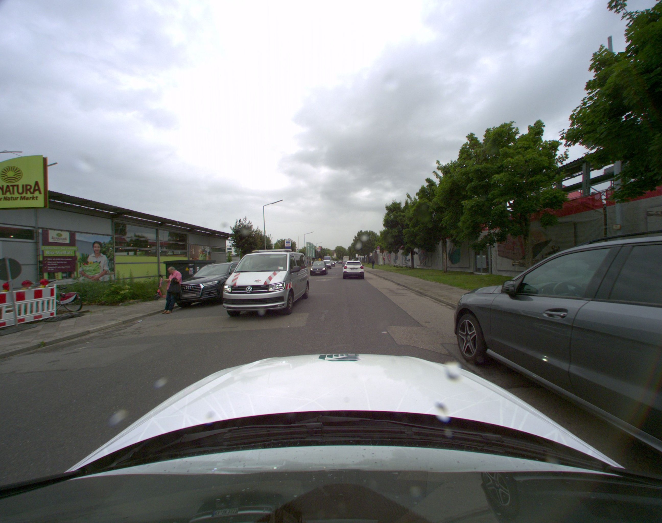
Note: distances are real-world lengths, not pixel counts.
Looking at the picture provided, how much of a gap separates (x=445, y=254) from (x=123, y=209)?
23388 mm

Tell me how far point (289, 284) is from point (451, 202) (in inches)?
438

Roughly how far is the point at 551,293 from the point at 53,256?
18622mm

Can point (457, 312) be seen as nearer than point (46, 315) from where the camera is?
Yes

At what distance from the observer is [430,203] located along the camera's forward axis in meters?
20.5

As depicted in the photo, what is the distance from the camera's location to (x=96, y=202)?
507 inches

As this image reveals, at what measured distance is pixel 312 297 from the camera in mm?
10428

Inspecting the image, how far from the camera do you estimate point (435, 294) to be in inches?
428

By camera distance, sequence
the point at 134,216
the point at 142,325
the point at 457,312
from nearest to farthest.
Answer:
1. the point at 457,312
2. the point at 142,325
3. the point at 134,216

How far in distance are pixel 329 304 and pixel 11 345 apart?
767 centimetres

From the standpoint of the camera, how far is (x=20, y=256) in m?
10.9

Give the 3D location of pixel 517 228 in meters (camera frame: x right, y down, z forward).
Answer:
(8.35, -1.43, 11.35)

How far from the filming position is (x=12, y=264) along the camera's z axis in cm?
1063

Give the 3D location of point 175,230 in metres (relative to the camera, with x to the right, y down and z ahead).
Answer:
(-13.60, -2.43, 21.02)

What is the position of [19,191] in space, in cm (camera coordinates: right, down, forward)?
(-1039, -223, 814)

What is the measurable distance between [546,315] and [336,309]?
19.0 ft

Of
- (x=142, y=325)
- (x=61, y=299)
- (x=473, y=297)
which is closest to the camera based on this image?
(x=473, y=297)

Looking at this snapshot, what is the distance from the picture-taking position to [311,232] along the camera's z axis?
61.5 meters

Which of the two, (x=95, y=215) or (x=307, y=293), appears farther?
(x=95, y=215)

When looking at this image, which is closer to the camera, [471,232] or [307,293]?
[307,293]

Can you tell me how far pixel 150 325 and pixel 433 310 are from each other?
8.27 meters

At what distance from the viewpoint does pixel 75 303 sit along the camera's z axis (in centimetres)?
875

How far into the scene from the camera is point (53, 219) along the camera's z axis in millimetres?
12219
